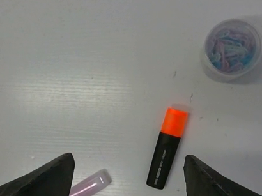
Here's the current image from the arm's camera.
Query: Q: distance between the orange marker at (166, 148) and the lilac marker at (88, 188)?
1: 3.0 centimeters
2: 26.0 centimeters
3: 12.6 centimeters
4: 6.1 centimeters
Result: 3
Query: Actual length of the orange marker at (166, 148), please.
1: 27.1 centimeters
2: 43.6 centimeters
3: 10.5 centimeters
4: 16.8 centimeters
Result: 3
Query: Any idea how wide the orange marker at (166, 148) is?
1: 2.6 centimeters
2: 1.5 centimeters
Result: 1
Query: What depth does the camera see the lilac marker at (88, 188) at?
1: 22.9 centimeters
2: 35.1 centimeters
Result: 2
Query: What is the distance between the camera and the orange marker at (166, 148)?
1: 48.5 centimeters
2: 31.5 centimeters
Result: 2
